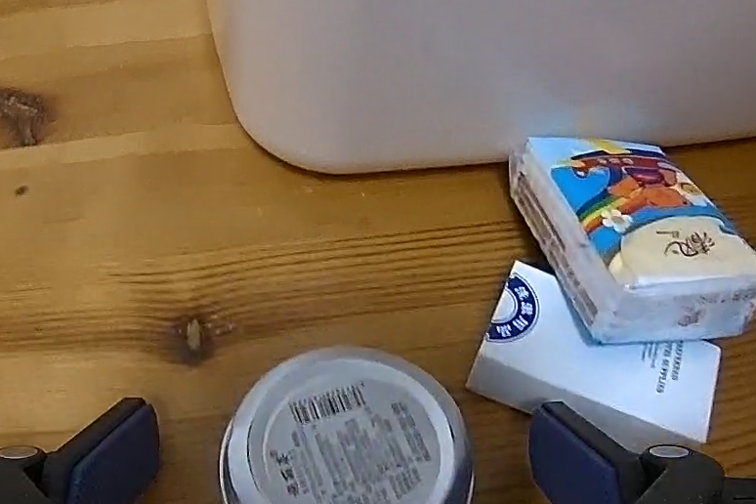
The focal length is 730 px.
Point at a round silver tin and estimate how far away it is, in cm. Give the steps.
Pixel: (345, 465)
Edge pixels: (219, 470), (472, 470)
Size in the image = 472 − 219 = 253 px
Physical size ≈ 5.0 cm
Distance = focal length × physical size / size in the image = 730 × 5.0 / 253 = 14.4 cm
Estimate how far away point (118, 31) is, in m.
0.251
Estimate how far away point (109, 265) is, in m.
0.187
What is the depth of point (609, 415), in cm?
15.6
